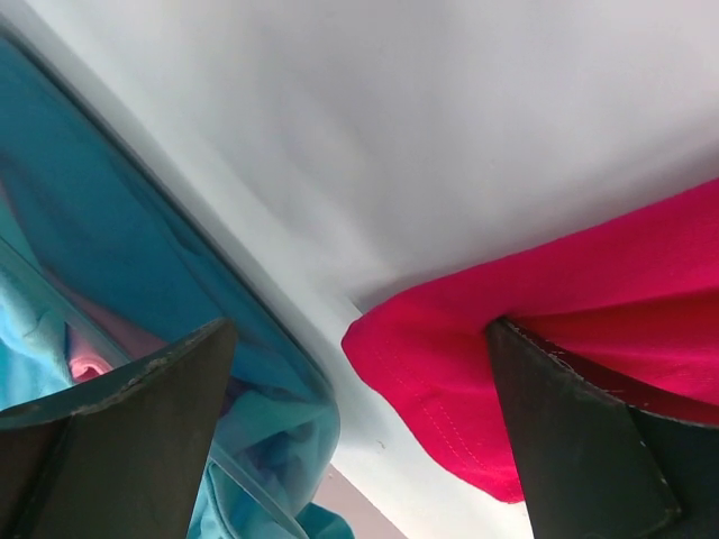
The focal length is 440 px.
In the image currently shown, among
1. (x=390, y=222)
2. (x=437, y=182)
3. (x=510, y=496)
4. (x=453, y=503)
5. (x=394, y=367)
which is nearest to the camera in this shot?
(x=437, y=182)

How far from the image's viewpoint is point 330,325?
219 mm

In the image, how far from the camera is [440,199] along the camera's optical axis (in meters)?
0.133

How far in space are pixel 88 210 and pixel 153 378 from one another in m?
0.130

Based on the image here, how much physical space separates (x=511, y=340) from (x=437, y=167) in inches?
2.12

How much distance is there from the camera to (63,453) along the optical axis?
0.065 m

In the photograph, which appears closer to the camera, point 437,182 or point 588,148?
point 588,148

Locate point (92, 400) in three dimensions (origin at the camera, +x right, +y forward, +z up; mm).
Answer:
(-49, 78, -23)

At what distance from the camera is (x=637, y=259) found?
10.5 cm

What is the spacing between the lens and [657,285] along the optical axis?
0.107 meters

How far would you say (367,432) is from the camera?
0.933 ft

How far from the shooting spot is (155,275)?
19.6 cm

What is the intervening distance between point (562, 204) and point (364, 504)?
14.99 inches

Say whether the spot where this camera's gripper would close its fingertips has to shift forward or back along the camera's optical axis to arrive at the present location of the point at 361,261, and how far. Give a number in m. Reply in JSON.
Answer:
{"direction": "forward", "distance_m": 0.023}

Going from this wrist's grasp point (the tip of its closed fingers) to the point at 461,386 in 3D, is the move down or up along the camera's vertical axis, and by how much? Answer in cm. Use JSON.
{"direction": "down", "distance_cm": 2.6}

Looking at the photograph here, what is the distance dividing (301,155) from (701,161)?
0.370 feet

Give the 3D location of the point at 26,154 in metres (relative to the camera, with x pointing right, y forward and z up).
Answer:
(-0.140, 0.180, 0.049)

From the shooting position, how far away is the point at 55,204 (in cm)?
17.9

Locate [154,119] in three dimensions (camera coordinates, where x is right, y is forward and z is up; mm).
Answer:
(-90, 187, 66)

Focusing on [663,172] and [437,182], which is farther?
[437,182]

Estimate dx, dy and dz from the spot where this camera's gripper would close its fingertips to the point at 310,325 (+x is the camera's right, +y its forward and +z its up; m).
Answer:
(-0.026, 0.082, -0.010)

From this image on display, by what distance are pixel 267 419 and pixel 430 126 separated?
6.23 inches

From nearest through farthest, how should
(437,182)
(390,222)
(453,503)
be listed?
(437,182)
(390,222)
(453,503)

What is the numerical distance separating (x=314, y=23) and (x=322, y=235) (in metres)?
0.078

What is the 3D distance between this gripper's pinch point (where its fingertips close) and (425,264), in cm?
3.2

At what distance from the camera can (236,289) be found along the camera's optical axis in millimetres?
228

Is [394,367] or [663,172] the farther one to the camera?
[394,367]
